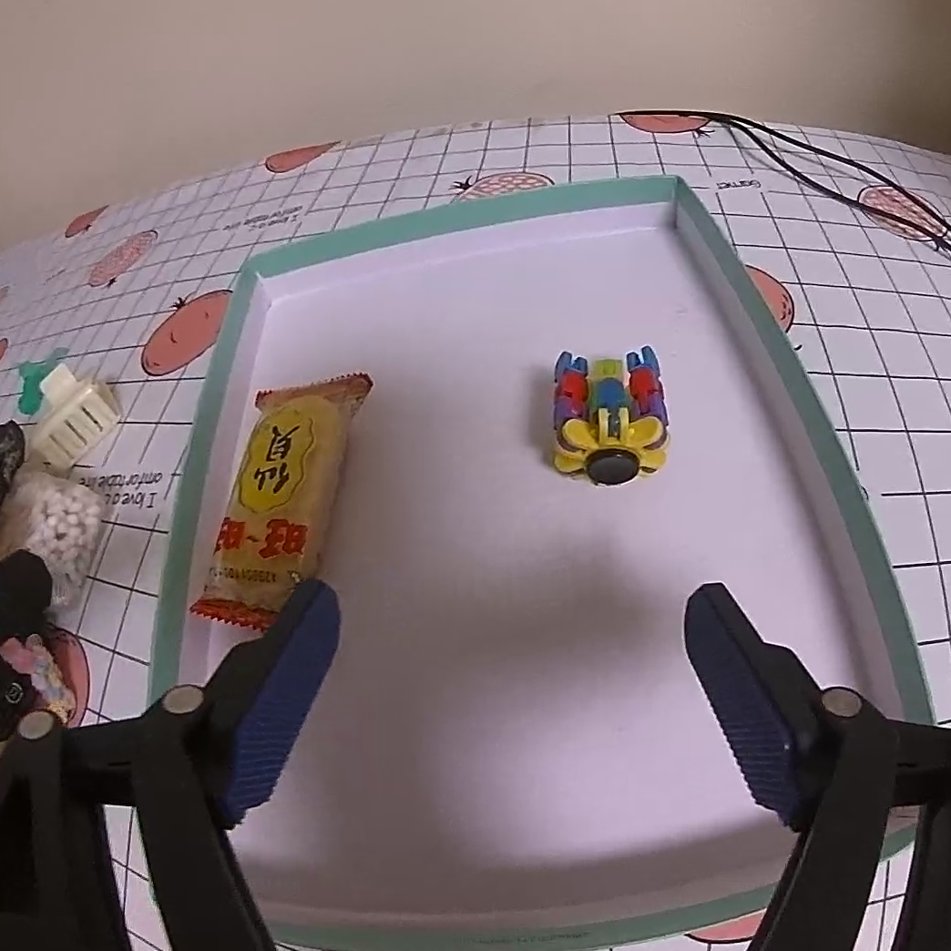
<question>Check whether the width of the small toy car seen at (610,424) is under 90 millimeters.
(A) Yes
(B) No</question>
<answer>A</answer>
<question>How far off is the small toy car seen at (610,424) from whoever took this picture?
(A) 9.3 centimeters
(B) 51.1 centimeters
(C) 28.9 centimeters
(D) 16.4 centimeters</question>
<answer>D</answer>
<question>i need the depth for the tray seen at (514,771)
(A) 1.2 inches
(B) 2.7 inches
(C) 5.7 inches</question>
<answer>C</answer>
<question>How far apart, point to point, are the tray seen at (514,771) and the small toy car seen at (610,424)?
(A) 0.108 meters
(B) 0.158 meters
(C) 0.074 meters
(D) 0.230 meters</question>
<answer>A</answer>
